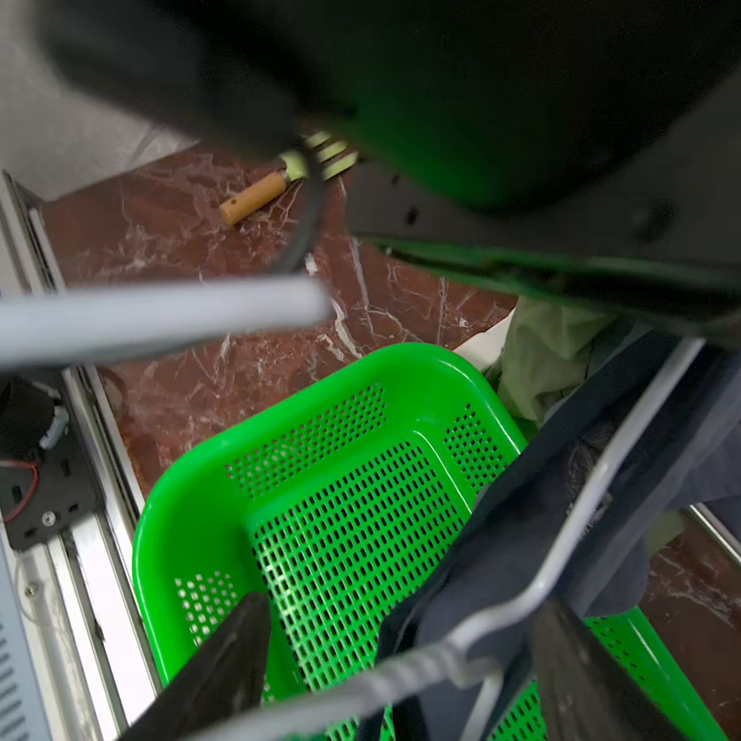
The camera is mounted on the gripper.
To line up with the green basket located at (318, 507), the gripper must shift left.
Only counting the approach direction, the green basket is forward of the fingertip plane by 21.4 cm.
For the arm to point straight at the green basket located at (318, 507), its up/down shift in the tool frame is 17.3 cm down.
